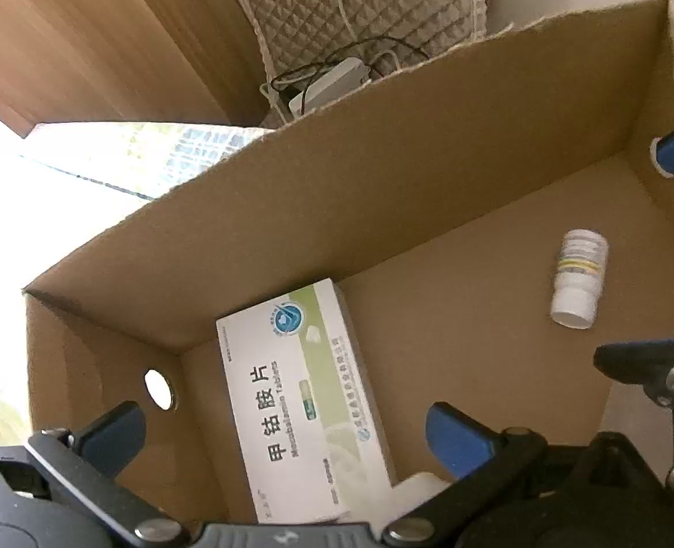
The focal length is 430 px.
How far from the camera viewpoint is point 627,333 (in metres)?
0.200

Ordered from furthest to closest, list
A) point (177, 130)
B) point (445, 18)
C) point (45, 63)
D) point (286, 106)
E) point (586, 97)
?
point (286, 106) > point (445, 18) > point (45, 63) > point (177, 130) > point (586, 97)

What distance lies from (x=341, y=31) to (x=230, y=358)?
2.029ft

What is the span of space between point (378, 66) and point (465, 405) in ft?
2.058

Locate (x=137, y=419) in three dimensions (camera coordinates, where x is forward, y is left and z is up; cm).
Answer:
(12.4, 6.4, -4.7)

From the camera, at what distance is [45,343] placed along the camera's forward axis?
0.474 ft

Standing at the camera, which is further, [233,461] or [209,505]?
[233,461]

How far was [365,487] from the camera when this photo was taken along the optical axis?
0.600ft

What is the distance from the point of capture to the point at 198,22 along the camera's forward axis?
0.663 meters

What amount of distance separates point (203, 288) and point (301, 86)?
0.602 m

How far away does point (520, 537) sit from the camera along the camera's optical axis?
53 mm

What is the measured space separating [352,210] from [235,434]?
142mm

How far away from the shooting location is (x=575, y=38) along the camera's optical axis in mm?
138

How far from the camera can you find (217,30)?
71.3 centimetres

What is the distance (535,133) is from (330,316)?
0.140 metres

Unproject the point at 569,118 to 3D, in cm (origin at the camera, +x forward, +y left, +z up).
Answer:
(18.6, -11.9, 7.9)

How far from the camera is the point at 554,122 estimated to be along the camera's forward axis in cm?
18.5

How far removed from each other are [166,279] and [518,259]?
7.36 inches

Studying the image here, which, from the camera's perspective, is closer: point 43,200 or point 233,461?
point 233,461

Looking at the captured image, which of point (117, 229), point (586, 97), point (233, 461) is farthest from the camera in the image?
point (233, 461)

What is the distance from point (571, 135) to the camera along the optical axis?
0.201 m

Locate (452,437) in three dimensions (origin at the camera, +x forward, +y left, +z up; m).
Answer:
(0.117, -0.035, -0.047)

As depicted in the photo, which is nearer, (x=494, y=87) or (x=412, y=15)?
(x=494, y=87)
